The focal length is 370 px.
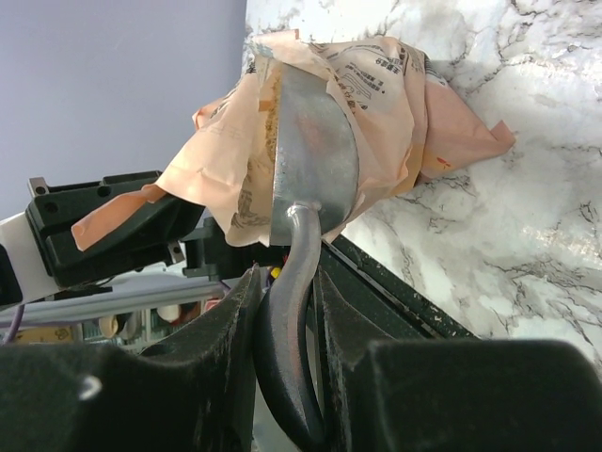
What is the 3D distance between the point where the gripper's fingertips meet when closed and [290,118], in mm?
68

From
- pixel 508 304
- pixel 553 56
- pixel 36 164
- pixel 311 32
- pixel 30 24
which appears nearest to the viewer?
pixel 553 56

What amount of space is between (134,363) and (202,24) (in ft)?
2.437

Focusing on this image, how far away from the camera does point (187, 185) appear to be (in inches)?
8.29

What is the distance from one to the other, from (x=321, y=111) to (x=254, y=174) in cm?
5.4

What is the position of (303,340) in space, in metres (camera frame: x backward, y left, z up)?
(-0.109, 0.000, -0.033)

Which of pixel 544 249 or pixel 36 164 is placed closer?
pixel 544 249

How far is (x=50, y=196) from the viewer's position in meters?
0.236

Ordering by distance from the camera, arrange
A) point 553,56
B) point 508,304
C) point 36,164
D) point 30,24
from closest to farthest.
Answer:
point 553,56 < point 508,304 < point 30,24 < point 36,164

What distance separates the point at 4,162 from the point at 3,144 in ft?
0.098

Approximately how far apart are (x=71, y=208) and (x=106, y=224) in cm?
7.8

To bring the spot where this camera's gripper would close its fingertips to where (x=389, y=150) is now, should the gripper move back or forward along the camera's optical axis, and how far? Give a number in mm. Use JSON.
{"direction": "forward", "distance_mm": 49}

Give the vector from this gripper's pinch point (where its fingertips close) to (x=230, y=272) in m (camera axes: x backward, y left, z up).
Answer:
(-0.351, 0.092, -0.041)

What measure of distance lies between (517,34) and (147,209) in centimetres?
28.2

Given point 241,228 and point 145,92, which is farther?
point 145,92

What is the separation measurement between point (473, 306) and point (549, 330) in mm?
58

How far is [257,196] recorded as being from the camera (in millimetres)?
204

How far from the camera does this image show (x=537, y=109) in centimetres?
24.6

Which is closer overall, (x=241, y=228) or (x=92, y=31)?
(x=241, y=228)

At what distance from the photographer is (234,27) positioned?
0.683m

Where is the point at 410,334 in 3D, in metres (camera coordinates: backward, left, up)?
(-0.362, -0.105, -0.105)

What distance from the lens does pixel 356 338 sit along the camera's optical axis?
79 millimetres

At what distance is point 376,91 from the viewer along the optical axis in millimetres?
211

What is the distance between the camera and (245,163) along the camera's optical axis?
0.205 meters

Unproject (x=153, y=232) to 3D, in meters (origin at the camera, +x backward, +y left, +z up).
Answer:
(-0.279, 0.113, -0.003)

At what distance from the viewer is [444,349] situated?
0.110ft

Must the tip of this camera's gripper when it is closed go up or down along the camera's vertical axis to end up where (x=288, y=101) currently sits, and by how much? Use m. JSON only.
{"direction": "up", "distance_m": 0.076}
